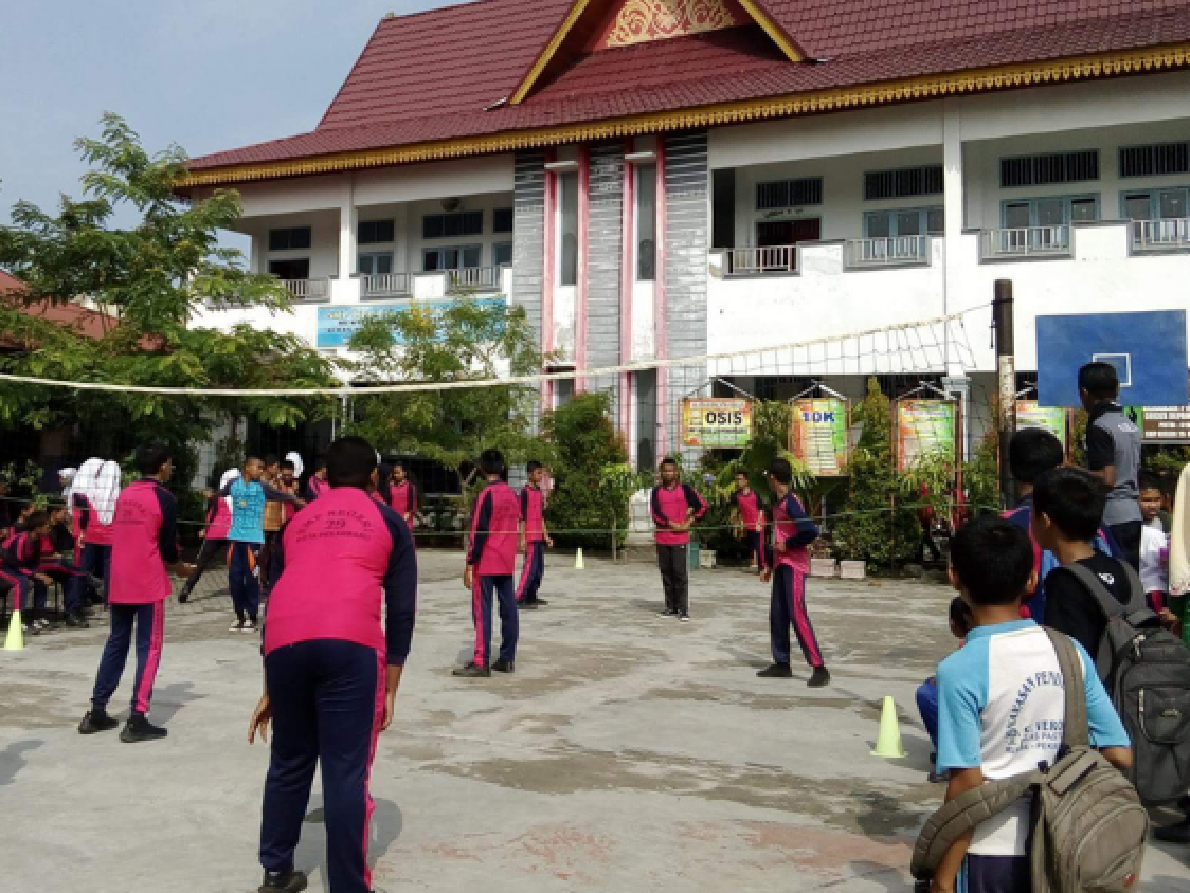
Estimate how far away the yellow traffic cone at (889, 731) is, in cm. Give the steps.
Edges: (885, 696), (897, 759)
Actual size ≈ 34.2 cm
Size in the image = √((897 − 885)² + (759 − 696)²) = 64 px
Focal length ≈ 1100 px
Distance from the camera = focal length × actual size / size in the image = 1100 × 34.2 / 64 = 587.8 cm
